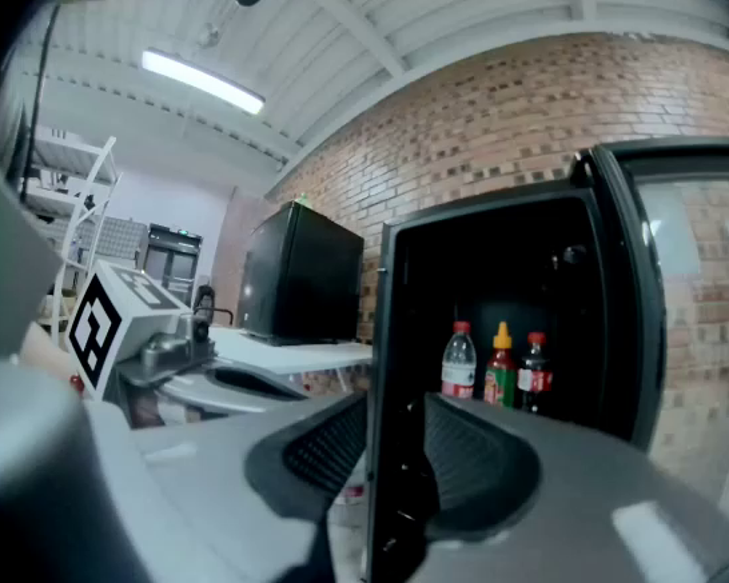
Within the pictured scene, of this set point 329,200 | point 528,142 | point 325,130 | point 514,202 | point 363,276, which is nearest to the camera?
point 514,202

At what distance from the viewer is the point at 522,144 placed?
53.0 cm

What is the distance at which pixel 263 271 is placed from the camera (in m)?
0.705

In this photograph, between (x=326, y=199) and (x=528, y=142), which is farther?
(x=326, y=199)

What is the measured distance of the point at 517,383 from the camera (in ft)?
0.871

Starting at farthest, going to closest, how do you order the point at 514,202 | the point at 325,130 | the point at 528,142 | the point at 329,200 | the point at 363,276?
the point at 325,130, the point at 329,200, the point at 363,276, the point at 528,142, the point at 514,202

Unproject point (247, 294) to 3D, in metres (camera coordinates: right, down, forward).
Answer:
(-0.476, 0.008, 0.778)

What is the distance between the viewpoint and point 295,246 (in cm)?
67.2

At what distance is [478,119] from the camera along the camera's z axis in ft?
2.195

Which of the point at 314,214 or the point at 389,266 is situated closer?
the point at 389,266

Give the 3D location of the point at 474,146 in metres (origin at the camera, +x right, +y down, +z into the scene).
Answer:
(0.443, -0.623, 0.672)

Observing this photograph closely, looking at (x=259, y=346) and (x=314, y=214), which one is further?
(x=314, y=214)

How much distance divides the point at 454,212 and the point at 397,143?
1.000 m

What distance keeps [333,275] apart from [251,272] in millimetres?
337

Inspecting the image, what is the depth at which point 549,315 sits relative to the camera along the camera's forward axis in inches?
15.06

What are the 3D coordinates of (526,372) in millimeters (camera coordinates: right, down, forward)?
(257, 131, 248)

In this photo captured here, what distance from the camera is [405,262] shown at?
391mm

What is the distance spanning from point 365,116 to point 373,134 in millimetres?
335

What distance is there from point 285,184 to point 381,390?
253.2 centimetres

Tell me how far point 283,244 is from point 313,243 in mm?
118

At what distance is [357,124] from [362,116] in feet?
0.272

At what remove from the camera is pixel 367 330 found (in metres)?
0.905

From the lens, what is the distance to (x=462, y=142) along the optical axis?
2.344 ft
